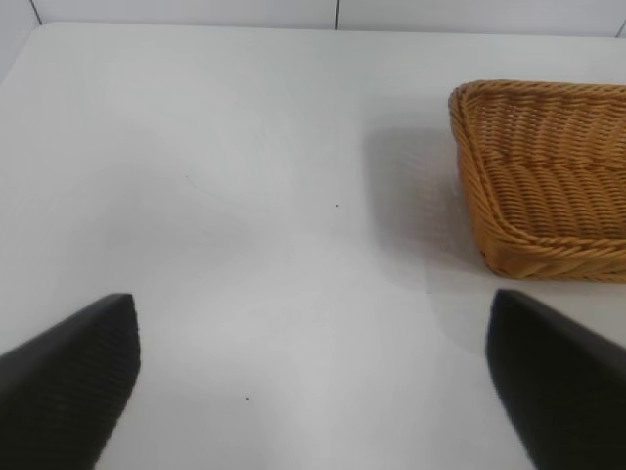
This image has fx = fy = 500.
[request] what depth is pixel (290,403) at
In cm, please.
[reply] 36.1 cm
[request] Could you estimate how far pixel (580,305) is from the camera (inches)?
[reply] 16.9 in
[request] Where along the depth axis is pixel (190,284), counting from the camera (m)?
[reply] 0.418 m
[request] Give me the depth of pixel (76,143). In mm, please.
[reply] 511 mm
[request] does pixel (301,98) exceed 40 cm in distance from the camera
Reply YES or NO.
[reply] YES
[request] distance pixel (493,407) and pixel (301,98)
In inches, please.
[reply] 15.0 in
